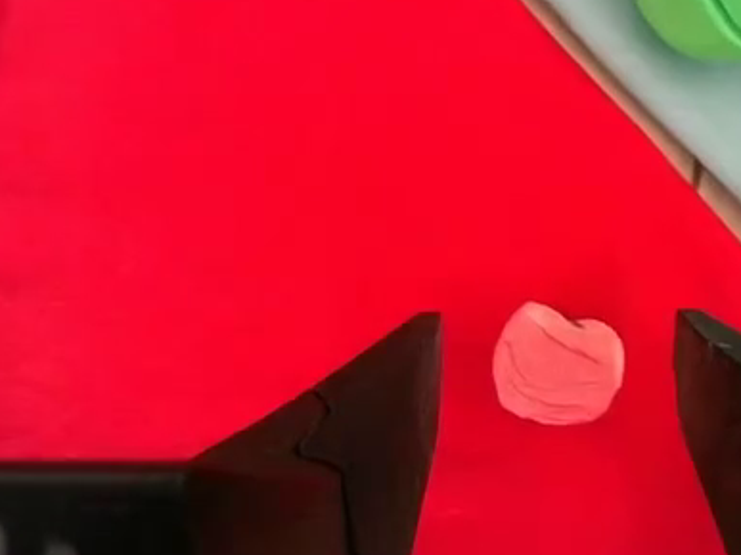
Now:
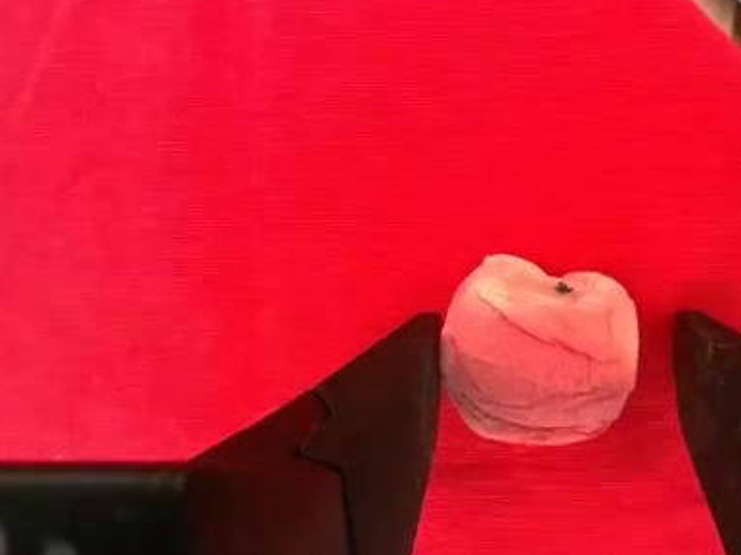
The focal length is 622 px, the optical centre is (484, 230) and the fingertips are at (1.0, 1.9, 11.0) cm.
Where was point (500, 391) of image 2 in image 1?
[537, 377]
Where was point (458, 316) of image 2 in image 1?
[514, 328]
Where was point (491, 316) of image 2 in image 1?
[536, 330]
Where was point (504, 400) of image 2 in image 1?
[538, 384]
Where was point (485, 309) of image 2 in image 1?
[532, 325]
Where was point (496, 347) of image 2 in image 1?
[537, 349]
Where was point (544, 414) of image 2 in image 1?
[564, 395]
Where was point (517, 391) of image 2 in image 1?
[548, 378]
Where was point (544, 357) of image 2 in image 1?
[568, 357]
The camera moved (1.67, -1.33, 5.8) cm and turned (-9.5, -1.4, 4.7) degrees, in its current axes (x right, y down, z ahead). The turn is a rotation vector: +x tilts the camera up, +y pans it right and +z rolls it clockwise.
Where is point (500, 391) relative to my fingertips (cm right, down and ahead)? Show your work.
In image 1: (537, 377)
Lens distortion: small
Corrected for the turn = (537, 377) rotated by (9.5, 1.4, -4.7) degrees = (558, 266)
Shift in y = 266 − 391 = -125 px
Pixels from centre = 266 − 230 = 36 px
Depth = (focal length × move down − pixels from centre × move ahead) ÷ shift = (622 × (-1.33) − 36 × 5.8) ÷ (-125) = (-827.26 − 208.8) ÷ (-125) = -1036.06 ÷ (-125) = 8.3 cm
Right of the camera = (x − centre x) × depth ÷ focal length = (500 − 484) × 8.3 ÷ 622 = 0.2 cm
Down from the camera = (y − centre y) × depth ÷ focal length = (391 − 230) × 8.3 ÷ 622 = 2.1 cm
Offset = (right, down, depth) − fingertips = (0.2, 2.1, 8.3) − (1.0, 1.9, 11.0) = (-0.8, 0.2, -2.7) cm
Between the fingers? maybe
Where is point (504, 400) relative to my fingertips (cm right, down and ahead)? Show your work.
In image 1: (538, 384)
Lens distortion: small
Corrected for the turn = (538, 384) rotated by (9.5, 1.4, -4.7) degrees = (560, 273)
Shift in y = 273 − 400 = -127 px
Pixels from centre = 273 − 230 = 43 px
Depth = (focal length × move down − pixels from centre × move ahead) ÷ shift = (622 × (-1.33) − 43 × 5.8) ÷ (-127) = (-827.26 − 249.4) ÷ (-127) = -1076.66 ÷ (-127) = 8.5 cm
Right of the camera = (x − centre x) × depth ÷ focal length = (504 − 484) × 8.5 ÷ 622 = 0.3 cm
Down from the camera = (y − centre y) × depth ÷ focal length = (400 − 230) × 8.5 ÷ 622 = 2.3 cm
Offset = (right, down, depth) − fingertips = (0.3, 2.3, 8.5) − (1.0, 1.9, 11.0) = (-0.7, 0.4, -2.5) cm
Between the fingers? yes
